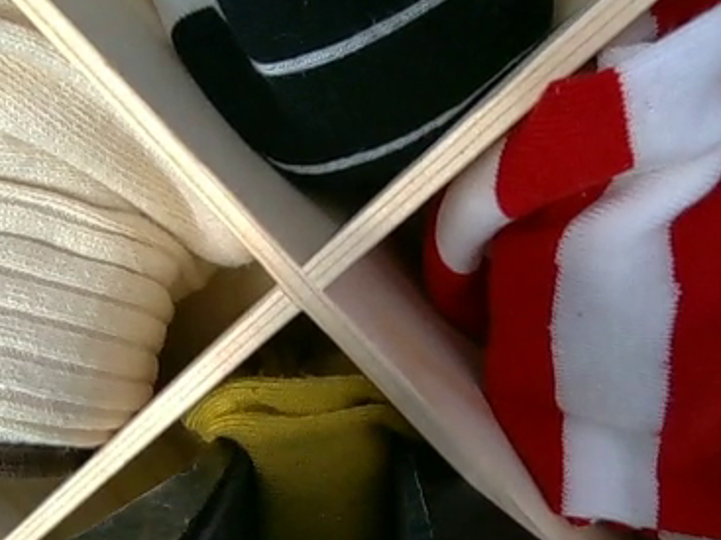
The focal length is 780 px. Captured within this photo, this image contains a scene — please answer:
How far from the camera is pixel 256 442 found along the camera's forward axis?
0.12 metres

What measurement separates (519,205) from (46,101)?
0.07 meters

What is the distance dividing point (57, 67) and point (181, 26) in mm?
18

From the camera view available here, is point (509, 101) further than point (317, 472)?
No

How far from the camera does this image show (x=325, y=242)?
113 millimetres

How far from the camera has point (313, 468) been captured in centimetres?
11.8

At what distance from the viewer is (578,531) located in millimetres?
114

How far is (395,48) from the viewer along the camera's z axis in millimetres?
102

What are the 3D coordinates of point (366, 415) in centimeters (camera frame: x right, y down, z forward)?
(0.1, 2.2, 11.7)

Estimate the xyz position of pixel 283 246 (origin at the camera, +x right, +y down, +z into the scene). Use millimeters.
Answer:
(-10, -3, 105)

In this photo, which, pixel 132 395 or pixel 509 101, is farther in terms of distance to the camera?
pixel 132 395

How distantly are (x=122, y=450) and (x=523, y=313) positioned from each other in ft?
0.23

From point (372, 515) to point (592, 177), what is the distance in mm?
63

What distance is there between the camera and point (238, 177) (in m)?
0.11

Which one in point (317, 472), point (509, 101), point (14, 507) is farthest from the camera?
point (14, 507)

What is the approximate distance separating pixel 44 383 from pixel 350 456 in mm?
50

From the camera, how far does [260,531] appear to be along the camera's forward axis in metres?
0.12

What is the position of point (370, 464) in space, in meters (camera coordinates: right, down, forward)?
(0.002, 0.030, 0.119)

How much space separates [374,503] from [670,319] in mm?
53

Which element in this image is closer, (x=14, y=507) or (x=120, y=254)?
(x=120, y=254)

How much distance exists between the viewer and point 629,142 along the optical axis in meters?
0.10

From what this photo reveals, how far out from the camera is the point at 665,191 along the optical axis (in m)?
0.10

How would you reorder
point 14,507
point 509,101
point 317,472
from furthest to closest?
point 14,507, point 317,472, point 509,101
